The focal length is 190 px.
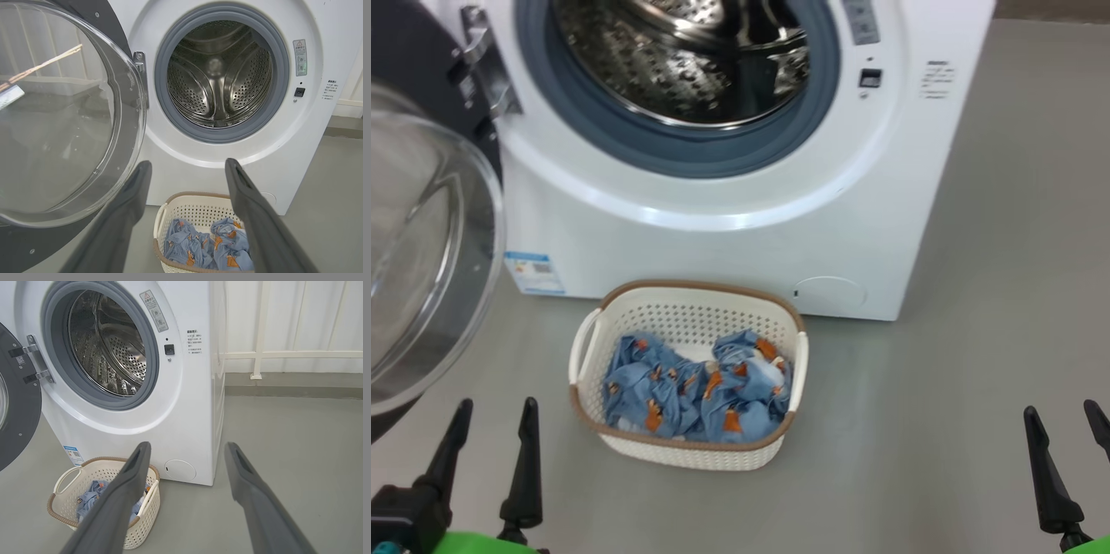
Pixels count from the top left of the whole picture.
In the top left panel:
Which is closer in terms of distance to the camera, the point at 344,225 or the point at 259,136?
the point at 259,136

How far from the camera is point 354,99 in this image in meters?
1.186

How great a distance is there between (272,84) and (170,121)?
0.276m

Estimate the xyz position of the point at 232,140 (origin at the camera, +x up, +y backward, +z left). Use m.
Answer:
(-0.011, -0.515, -0.144)

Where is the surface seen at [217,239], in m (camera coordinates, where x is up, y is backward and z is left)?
(-0.285, -0.514, -0.102)

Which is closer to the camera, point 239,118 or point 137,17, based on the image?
point 137,17

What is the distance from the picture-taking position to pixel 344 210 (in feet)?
2.168

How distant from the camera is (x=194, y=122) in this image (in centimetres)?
52.4

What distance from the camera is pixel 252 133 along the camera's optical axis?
1.627ft

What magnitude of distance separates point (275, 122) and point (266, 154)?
0.094m

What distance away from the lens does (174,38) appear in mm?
400

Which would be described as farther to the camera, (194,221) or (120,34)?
(194,221)

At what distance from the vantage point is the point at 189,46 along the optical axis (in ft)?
2.295

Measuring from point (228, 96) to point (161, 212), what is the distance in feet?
1.705

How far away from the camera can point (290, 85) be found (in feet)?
1.394

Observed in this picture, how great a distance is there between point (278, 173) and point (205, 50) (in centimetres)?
50.3

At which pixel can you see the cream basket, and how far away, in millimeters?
(194, 206), 582 millimeters

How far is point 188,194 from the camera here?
22.38 inches

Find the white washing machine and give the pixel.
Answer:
(315, 125)
